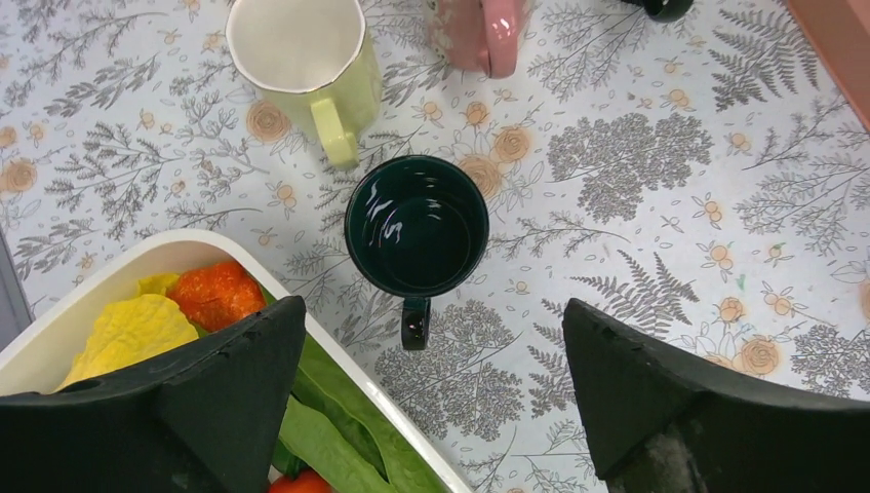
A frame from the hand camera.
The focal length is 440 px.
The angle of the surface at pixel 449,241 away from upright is 81°.
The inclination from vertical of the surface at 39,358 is 50°.
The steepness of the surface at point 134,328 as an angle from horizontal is 17°.
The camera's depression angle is 82°.
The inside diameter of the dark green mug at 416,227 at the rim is 8.1 cm.
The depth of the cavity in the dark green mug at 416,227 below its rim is 8.1 cm.
